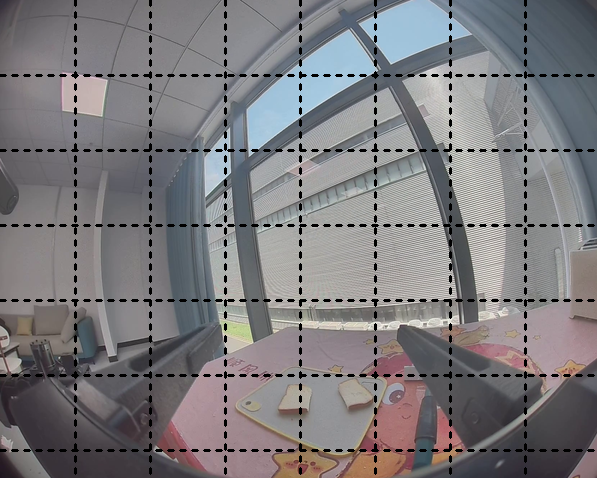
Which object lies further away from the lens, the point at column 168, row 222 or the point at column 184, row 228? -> The point at column 168, row 222
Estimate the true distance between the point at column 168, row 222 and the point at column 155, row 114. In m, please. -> 1.86 metres
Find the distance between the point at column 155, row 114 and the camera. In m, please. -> 1.67 metres
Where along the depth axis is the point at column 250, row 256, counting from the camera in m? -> 1.63 metres
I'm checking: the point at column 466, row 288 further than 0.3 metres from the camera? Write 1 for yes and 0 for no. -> 1
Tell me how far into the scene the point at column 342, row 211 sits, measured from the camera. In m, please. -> 1.17 metres
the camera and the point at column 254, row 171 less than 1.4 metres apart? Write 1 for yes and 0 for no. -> 0
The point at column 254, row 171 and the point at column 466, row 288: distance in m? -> 1.84 metres
